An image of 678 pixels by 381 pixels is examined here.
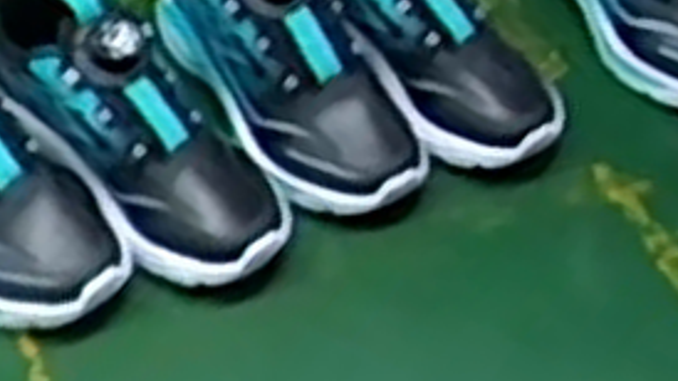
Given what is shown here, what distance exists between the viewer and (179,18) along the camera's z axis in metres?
1.057

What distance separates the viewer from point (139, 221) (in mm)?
960

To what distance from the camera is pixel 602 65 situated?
3.503 ft

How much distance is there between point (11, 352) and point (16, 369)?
11 millimetres

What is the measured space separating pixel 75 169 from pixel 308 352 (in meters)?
0.166

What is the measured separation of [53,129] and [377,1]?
202mm

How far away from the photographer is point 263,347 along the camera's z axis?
969mm

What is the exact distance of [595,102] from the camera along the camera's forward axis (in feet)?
3.462

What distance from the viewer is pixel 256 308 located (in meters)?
0.976

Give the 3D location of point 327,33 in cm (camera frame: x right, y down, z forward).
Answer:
(-0.7, -9.2, 100.5)

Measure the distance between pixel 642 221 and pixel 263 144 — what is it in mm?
225

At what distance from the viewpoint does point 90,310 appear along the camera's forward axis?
95.0cm

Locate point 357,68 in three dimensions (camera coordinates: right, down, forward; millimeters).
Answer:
(11, -72, 1017)

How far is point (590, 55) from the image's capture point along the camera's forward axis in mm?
1078

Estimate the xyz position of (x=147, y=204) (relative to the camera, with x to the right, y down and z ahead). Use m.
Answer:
(-0.105, 0.007, 0.958)

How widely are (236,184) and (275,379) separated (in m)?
0.110

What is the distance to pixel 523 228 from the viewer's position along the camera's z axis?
3.235 feet

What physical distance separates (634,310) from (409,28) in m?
0.211
